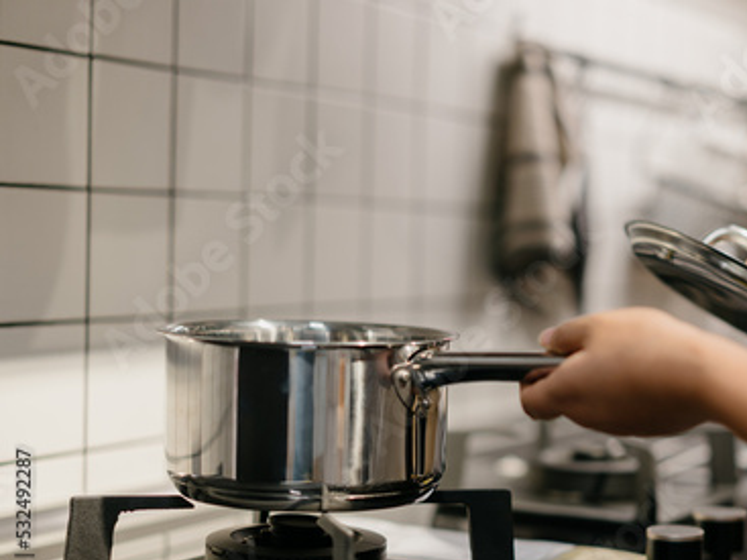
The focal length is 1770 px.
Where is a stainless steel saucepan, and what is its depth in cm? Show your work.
Position in the image: (316, 410)
Edge pixels: (169, 422), (560, 361)
Size in pixels = √((560 - 169)² + (422 - 361)²) = 396 px
True size ≈ 23.3 cm
Distance = focal length × true size / size in pixels = 1770 × 23.3 / 396 = 104.1 cm
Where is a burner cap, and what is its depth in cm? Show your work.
Position in the image: (288, 556)
Edge pixels: (206, 558), (383, 556)
Size in pixels = √((383 - 206)² + (558 - 556)²) = 177 px
True size ≈ 11.0 cm
Distance = focal length × true size / size in pixels = 1770 × 11.0 / 177 = 110.0 cm
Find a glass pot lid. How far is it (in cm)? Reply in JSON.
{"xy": [743, 294], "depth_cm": 115.2}
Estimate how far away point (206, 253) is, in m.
1.436
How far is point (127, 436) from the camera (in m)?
1.381
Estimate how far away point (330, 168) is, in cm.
159.3
